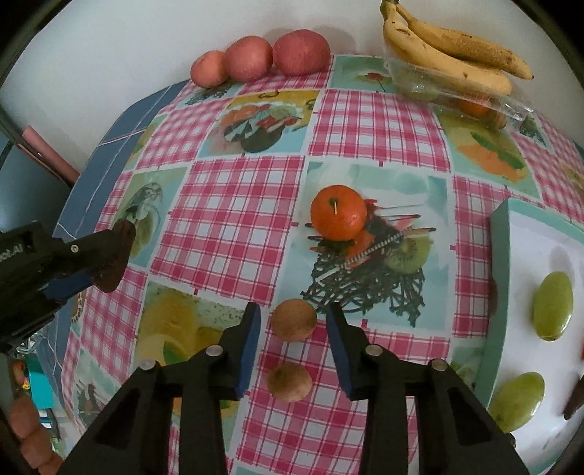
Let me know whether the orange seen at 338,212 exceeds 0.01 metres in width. yes
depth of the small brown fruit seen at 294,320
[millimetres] 112
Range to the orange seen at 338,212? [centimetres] 12.7
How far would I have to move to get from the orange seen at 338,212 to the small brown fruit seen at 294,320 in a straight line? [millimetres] 66
